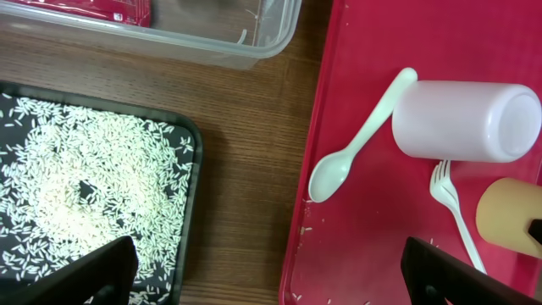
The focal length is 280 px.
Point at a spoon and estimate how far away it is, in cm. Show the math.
Location: (356, 144)
Edge pixels: (310, 199), (409, 68)
Size in the image = sqrt((409 - 310)^2 + (199 - 68)^2) = 164 px
Actual size: about 15.9 cm
Depth = focal length * actual size / size in the image = 280 * 15.9 / 164 = 27.1 cm
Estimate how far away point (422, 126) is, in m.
0.237
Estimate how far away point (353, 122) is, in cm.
26.7
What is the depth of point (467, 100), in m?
0.203
